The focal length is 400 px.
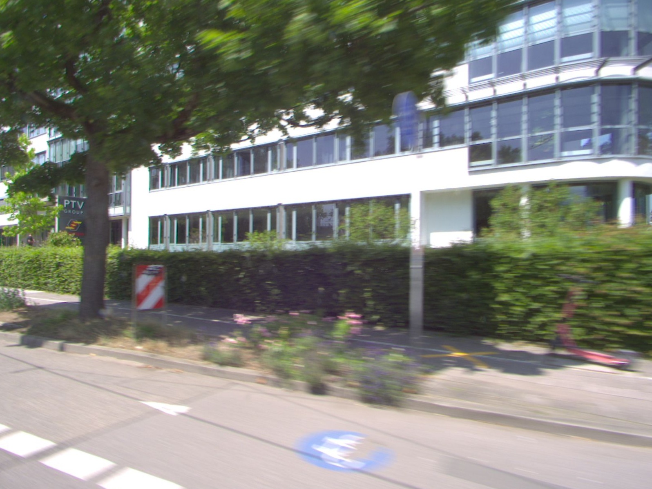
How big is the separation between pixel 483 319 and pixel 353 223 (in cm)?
884

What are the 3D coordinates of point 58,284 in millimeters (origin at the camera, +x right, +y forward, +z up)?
(-10924, 15861, -1576)

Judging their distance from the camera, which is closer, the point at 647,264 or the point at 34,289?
the point at 647,264

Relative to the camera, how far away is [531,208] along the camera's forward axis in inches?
469

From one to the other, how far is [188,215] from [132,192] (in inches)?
237

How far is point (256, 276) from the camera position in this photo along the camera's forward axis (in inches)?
401

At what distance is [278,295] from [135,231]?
20.5 meters

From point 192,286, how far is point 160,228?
15183mm

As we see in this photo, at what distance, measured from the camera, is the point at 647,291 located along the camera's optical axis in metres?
5.97

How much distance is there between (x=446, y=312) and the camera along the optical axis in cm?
772

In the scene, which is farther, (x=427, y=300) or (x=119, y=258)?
(x=119, y=258)

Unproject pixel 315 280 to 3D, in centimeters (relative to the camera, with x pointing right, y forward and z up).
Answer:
(-24, 932, -82)

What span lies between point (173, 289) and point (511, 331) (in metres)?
9.43

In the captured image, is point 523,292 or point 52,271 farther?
point 52,271

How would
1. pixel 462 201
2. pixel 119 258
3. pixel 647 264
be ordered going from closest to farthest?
1. pixel 647 264
2. pixel 119 258
3. pixel 462 201

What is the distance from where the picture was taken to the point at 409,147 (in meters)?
4.85

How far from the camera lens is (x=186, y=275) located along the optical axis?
11.7m

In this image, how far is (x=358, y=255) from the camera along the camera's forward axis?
8.83 metres

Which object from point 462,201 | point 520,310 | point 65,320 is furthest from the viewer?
point 462,201

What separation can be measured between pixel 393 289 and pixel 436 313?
3.07 feet

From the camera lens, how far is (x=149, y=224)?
25715 mm

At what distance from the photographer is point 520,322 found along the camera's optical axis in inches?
277

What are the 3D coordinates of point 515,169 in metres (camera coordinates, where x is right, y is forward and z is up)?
(6.70, 14.60, 2.56)
